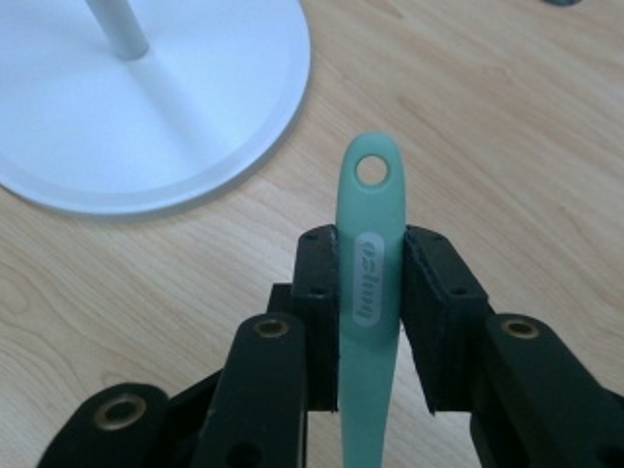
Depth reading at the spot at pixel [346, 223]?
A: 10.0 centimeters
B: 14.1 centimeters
A
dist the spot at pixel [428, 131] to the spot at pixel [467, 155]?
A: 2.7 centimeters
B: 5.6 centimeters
A
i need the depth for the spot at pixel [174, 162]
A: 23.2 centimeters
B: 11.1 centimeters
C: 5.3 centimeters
A
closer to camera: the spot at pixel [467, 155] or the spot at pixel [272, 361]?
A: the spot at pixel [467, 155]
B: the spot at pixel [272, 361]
B
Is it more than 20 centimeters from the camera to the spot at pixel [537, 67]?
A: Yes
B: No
A
